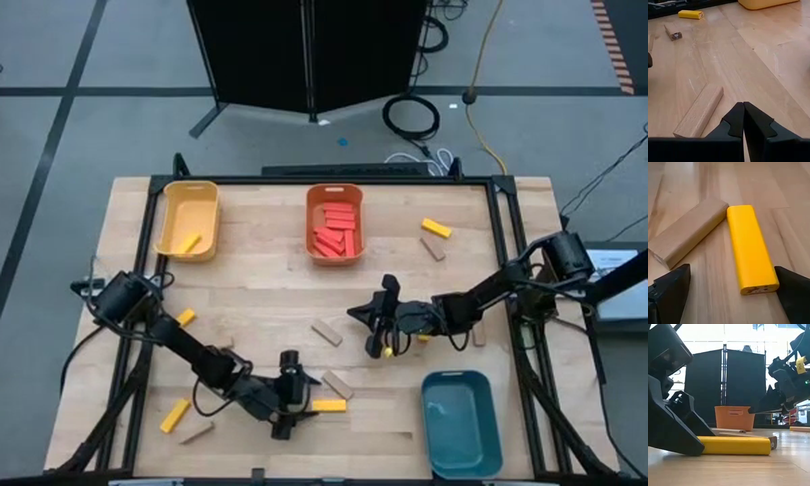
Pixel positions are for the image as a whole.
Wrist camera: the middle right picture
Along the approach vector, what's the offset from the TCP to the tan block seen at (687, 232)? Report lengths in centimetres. 1.6 centimetres
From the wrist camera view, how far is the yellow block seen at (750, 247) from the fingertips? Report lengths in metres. 0.023 metres
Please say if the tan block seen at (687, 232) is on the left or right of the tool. Left
